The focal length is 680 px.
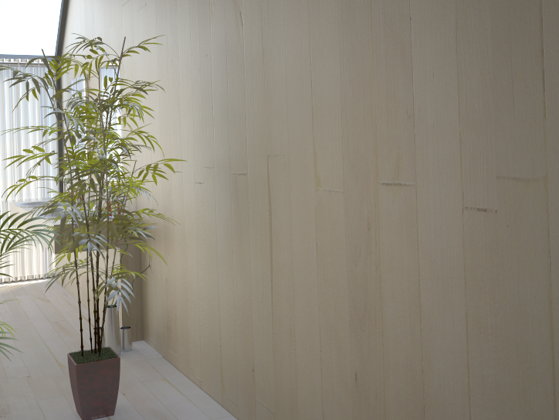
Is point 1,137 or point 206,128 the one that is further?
point 1,137

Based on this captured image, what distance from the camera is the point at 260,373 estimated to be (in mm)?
2901

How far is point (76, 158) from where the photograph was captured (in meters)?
3.06

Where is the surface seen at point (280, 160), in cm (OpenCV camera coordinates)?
(0, -19, 261)

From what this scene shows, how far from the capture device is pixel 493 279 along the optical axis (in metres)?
1.69

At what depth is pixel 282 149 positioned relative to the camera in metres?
2.59

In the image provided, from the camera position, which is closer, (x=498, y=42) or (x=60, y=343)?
(x=498, y=42)

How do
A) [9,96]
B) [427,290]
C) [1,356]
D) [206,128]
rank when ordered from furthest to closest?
1. [9,96]
2. [1,356]
3. [206,128]
4. [427,290]

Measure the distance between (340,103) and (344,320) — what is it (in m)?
0.71

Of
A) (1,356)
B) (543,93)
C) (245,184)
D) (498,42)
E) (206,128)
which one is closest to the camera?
(543,93)

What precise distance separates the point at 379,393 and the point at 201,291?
149 centimetres

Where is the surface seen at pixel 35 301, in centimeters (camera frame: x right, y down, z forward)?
(-200, 74, 565)

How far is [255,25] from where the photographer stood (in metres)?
2.72

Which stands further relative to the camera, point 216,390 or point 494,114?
point 216,390

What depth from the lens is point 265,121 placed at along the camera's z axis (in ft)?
8.84

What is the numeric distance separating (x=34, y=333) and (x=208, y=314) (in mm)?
1841

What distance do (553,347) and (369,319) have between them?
70cm

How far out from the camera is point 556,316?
1533 millimetres

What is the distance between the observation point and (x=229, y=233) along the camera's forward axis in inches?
122

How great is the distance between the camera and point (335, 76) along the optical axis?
7.30 ft

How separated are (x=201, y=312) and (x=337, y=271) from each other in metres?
1.34

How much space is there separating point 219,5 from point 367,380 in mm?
1755

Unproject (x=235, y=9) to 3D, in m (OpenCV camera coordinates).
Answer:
(-0.19, -0.86, 2.88)
